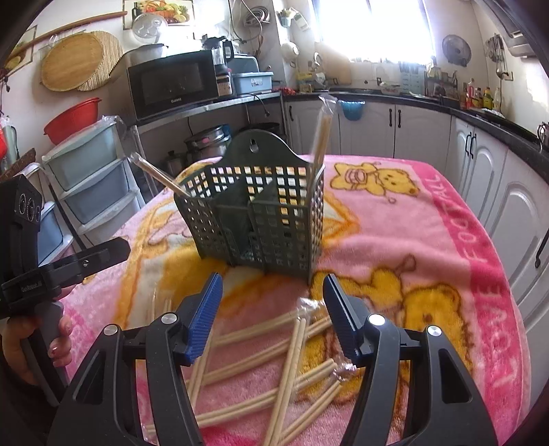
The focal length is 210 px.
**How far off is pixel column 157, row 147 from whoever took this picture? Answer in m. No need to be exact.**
1.06 meters

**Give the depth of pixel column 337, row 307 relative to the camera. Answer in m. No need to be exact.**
0.09 meters

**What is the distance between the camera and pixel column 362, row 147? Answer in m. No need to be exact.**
1.34 meters

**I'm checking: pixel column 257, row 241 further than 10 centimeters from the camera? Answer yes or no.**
Yes

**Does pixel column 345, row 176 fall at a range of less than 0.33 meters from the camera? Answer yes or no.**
No

